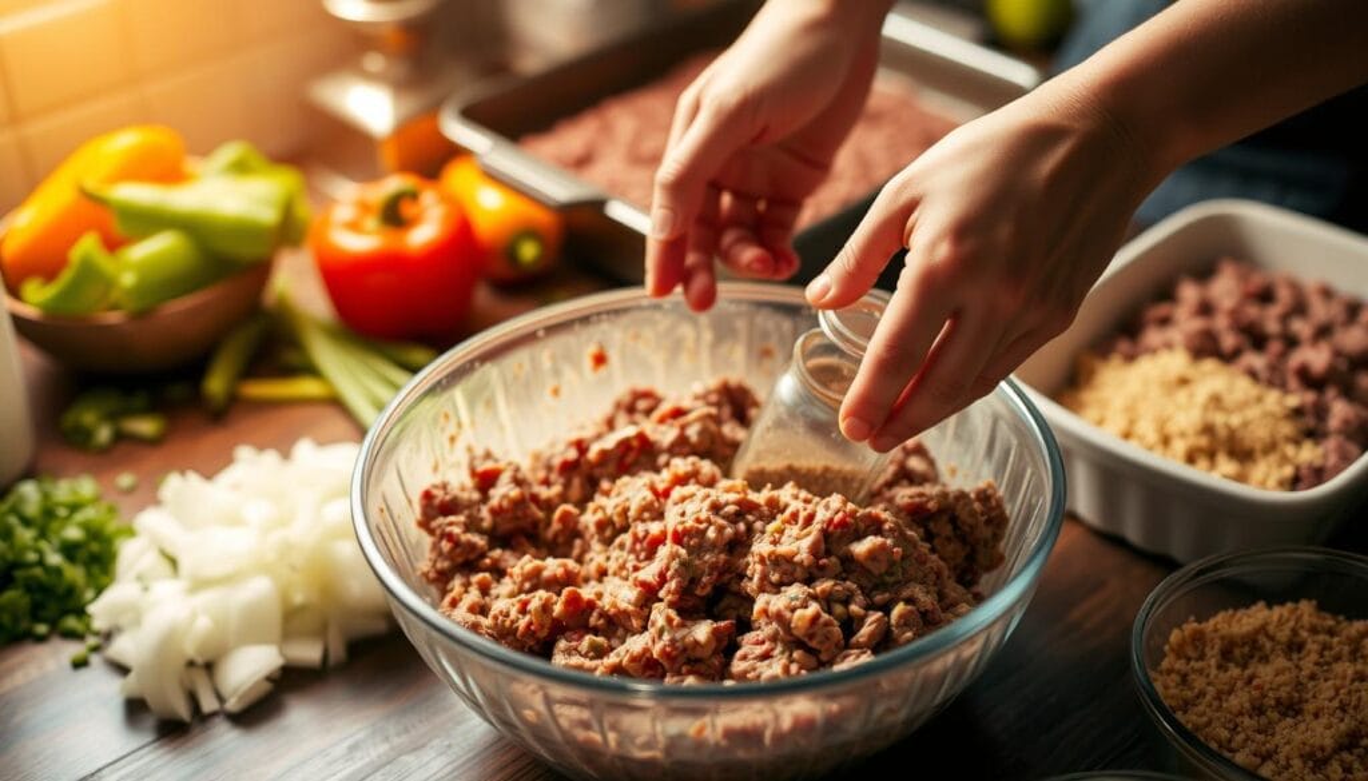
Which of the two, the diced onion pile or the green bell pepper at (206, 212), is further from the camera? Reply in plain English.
Between the diced onion pile and the green bell pepper at (206, 212), the greater distance from the camera belongs to the green bell pepper.
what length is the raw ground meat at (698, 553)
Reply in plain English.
The true length of the raw ground meat at (698, 553), not its pixel size, is 0.188 m.
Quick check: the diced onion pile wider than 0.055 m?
yes
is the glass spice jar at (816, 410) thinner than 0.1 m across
yes
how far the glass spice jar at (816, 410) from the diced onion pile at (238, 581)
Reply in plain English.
Measured point to point, the glass spice jar at (816, 410) and the diced onion pile at (238, 581) are 0.226 m apart.
